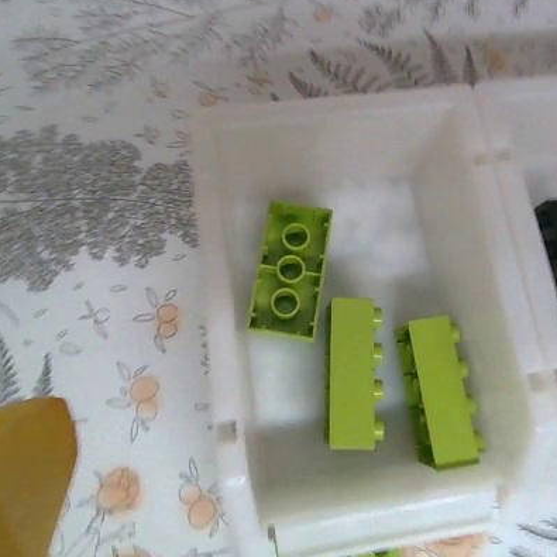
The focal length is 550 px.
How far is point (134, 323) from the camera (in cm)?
27.0
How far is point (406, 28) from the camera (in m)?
0.34
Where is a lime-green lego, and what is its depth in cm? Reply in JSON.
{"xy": [443, 409], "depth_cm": 23.5}
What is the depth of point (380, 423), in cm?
23.5
